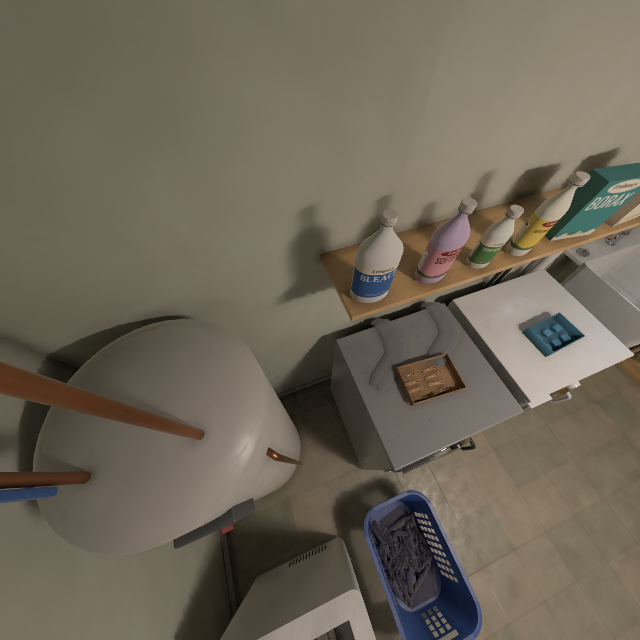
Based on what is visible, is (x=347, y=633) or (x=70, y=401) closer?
(x=70, y=401)

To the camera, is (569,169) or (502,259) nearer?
(502,259)

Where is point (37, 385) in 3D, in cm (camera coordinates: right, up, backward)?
(-24.4, -5.7, -22.2)

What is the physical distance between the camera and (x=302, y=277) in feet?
2.870

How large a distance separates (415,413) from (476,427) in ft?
0.779

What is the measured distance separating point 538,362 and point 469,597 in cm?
115.3

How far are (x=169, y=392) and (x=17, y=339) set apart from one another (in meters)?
0.466

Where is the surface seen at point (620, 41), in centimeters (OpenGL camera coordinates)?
(68.4, 63.4, -58.6)

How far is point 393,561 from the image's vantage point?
1432mm

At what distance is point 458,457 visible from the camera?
1716 millimetres

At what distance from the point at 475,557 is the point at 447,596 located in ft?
0.876

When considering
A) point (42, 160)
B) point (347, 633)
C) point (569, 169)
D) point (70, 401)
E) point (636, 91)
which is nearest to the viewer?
point (70, 401)

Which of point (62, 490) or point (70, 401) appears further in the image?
point (62, 490)

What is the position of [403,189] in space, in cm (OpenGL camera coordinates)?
(23.2, 36.3, -71.6)

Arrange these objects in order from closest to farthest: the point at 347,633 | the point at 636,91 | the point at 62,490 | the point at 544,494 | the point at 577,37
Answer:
the point at 62,490
the point at 577,37
the point at 636,91
the point at 347,633
the point at 544,494

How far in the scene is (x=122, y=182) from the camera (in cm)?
46.8

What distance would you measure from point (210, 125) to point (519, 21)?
0.607 meters

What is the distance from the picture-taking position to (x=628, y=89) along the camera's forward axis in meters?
0.709

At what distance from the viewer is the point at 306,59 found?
42.0cm

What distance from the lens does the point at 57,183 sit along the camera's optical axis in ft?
1.432

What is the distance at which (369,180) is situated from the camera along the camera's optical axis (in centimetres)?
65.2

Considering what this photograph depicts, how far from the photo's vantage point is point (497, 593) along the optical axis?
1391mm

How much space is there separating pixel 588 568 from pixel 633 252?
187.7cm
